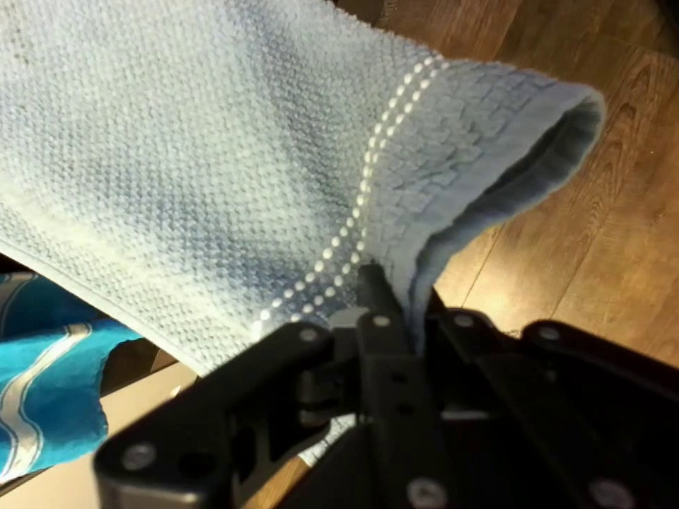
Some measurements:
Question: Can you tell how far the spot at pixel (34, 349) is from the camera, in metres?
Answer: roughly 0.400 metres

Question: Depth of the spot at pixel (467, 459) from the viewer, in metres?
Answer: roughly 0.086 metres

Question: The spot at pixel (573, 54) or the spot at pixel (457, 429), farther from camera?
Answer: the spot at pixel (573, 54)

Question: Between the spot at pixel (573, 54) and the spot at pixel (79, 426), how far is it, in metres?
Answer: roughly 0.955 metres

